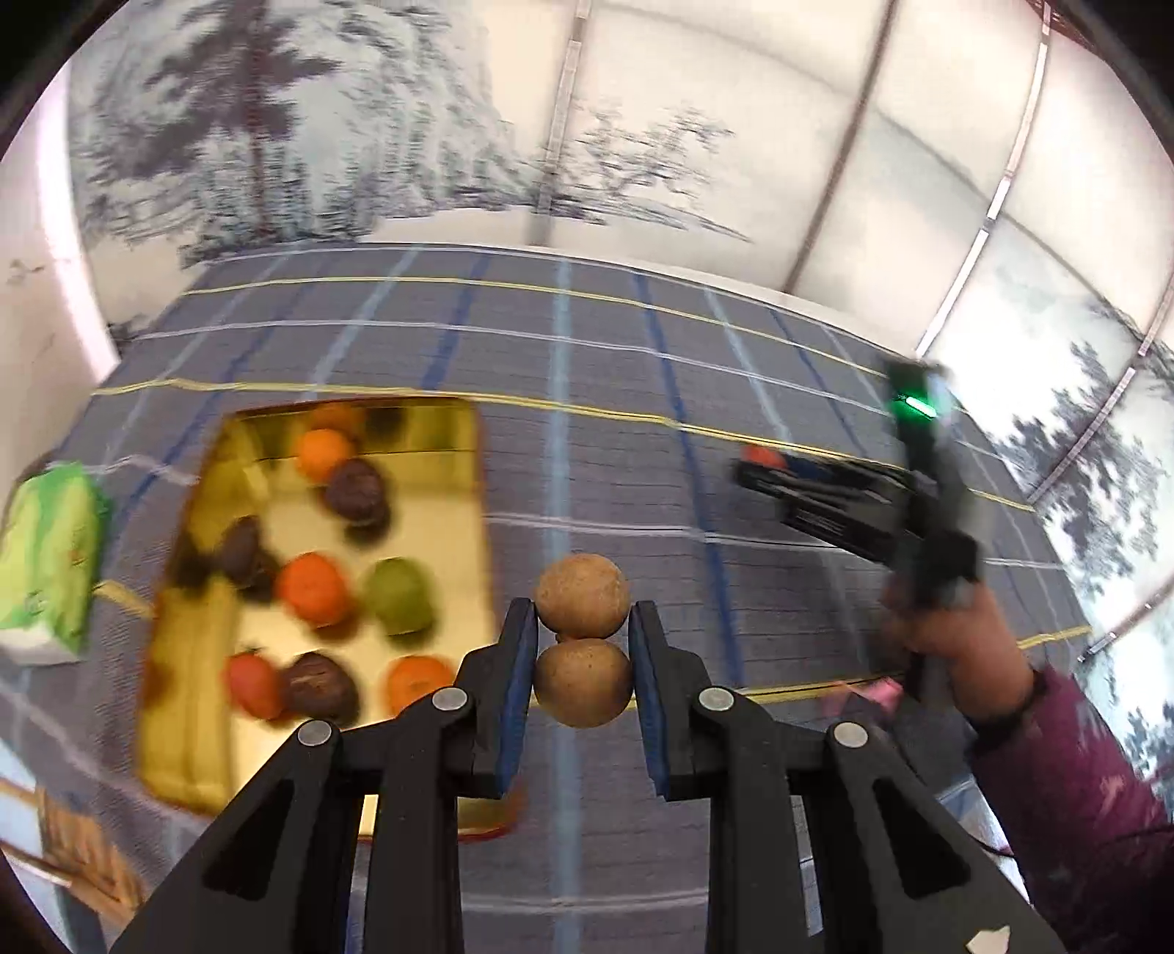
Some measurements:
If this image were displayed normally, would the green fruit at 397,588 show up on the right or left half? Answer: left
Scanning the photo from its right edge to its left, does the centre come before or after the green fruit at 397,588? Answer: before
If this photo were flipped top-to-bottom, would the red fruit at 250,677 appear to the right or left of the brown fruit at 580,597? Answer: left
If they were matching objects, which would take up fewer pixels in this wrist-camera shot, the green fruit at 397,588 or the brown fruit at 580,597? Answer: the green fruit
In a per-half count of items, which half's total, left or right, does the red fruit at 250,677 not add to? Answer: right
